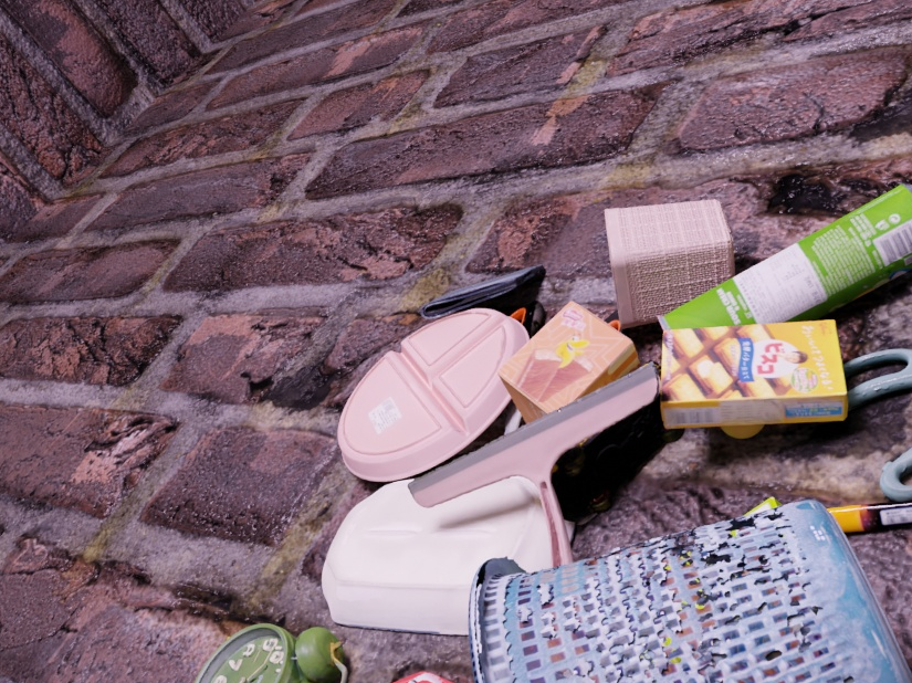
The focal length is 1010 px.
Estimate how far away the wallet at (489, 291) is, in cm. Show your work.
Endpoints: (419, 315), (545, 273)
Physical span: about 14.6 cm
Span in the image = sqrt((545 - 419)^2 + (315 - 273)^2) = 133 px
Distance from the camera = focal length * physical span / span in the image = 1010 * 14.6 / 133 = 110.9 cm
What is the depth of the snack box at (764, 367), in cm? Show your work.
Endpoints: (659, 383), (844, 370)
Physical span: about 14.5 cm
Span in the image = sqrt((844 - 659)^2 + (383 - 370)^2) = 185 px
Distance from the camera = focal length * physical span / span in the image = 1010 * 14.5 / 185 = 79.2 cm
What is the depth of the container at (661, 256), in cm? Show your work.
Endpoints: (611, 269), (734, 252)
Physical span: about 11.6 cm
Span in the image = sqrt((734 - 611)^2 + (269 - 252)^2) = 124 px
Distance from the camera = focal length * physical span / span in the image = 1010 * 11.6 / 124 = 94.5 cm
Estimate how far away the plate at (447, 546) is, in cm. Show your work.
Endpoints: (322, 564), (552, 564)
Physical span: about 20.2 cm
Span in the image = 552 - 322 = 230 px
Distance from the camera = focal length * physical span / span in the image = 1010 * 20.2 / 230 = 88.7 cm
